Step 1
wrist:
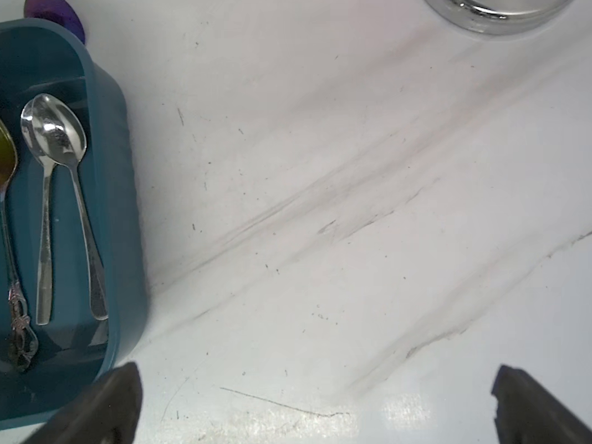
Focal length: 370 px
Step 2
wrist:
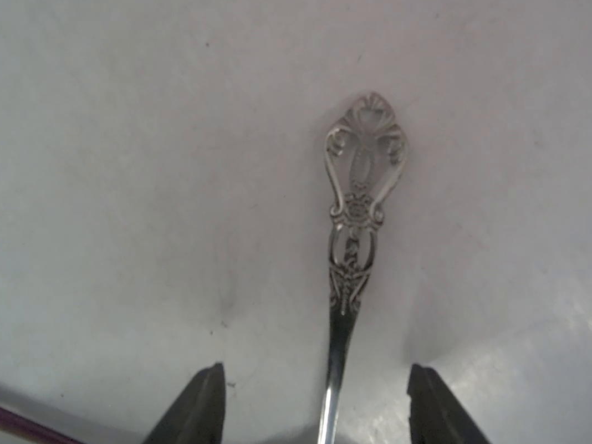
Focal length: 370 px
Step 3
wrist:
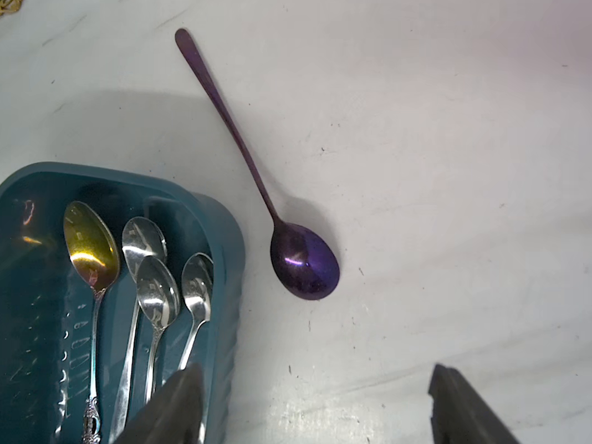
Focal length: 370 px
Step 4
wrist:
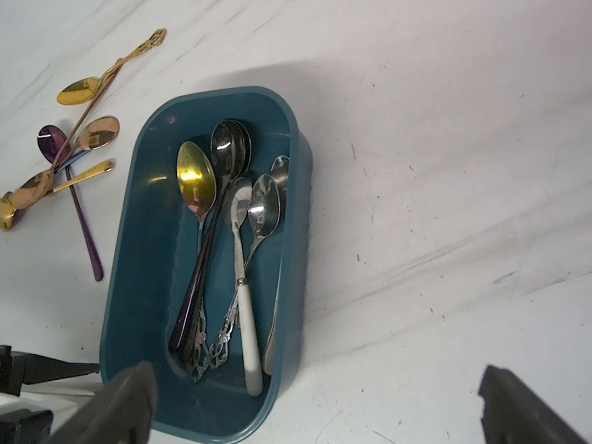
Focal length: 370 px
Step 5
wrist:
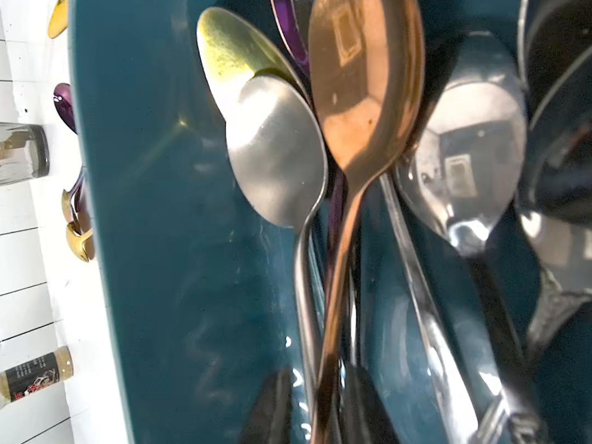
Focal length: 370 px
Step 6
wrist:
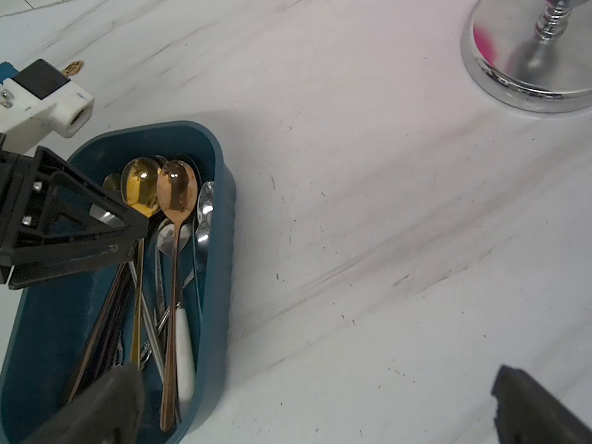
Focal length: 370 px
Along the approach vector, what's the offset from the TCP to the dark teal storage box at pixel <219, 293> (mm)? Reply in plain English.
Roughly 171 millimetres.

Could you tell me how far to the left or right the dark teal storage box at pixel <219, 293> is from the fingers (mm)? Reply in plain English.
I'd say 80 millimetres left.

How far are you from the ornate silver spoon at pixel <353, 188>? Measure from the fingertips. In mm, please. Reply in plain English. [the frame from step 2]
It's 49 millimetres.

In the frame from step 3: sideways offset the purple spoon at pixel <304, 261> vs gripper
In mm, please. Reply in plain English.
9 millimetres left to line up with the purple spoon at pixel <304, 261>.

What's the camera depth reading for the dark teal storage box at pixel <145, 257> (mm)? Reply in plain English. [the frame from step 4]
The camera is 338 millimetres from the dark teal storage box at pixel <145, 257>.

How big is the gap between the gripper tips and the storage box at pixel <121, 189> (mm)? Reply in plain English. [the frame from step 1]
approx 229 millimetres

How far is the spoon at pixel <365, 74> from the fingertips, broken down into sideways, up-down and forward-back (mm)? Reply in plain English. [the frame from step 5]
Travel 11 millimetres right, 69 millimetres up and 27 millimetres forward.

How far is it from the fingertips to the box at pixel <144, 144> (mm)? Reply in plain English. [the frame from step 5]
Approximately 93 millimetres.

